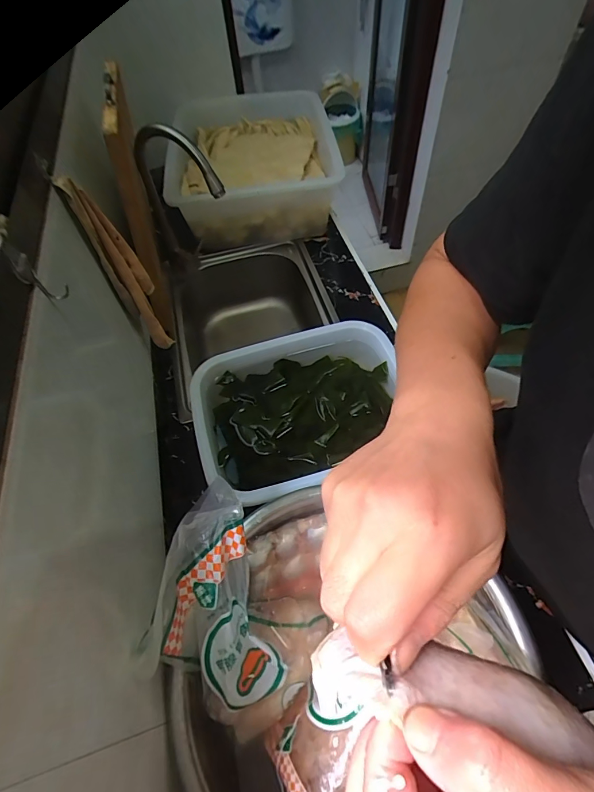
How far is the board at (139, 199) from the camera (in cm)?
73.7
